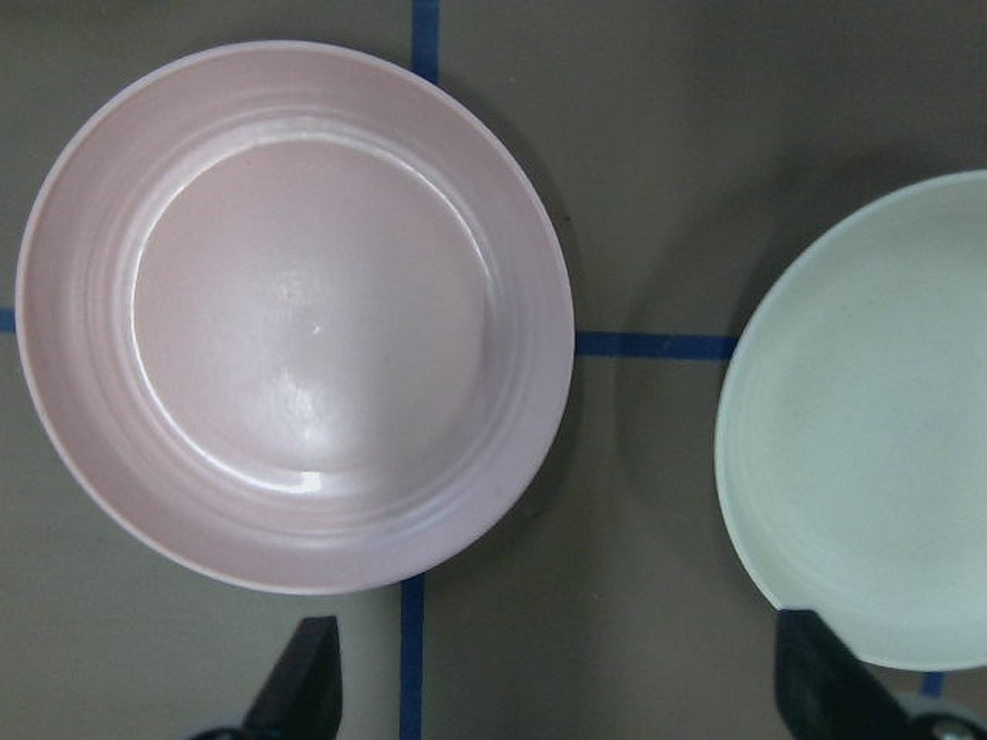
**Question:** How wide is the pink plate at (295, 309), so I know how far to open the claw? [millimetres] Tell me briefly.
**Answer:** Maybe 205 mm.

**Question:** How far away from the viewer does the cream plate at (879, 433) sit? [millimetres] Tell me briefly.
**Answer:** 297 mm or so.

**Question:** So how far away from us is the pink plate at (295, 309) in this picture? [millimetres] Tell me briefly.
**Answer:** Its depth is about 280 mm.

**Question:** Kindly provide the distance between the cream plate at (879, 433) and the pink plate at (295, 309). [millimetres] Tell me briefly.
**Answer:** Just about 244 mm.

